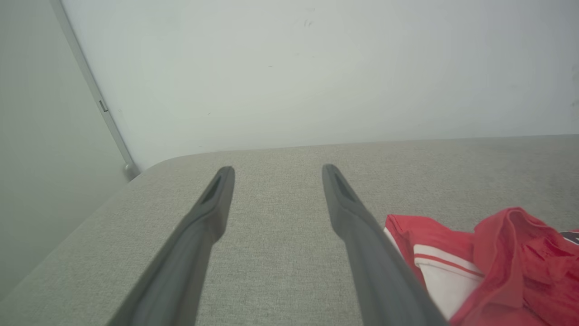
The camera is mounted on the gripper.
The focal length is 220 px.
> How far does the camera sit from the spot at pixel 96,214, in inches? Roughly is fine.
~14 in
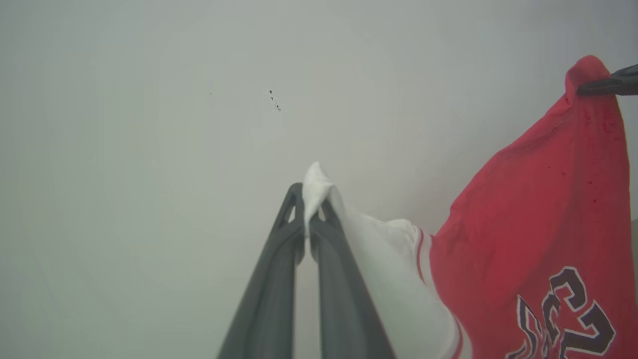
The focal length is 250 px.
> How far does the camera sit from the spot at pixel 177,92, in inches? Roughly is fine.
~16 in
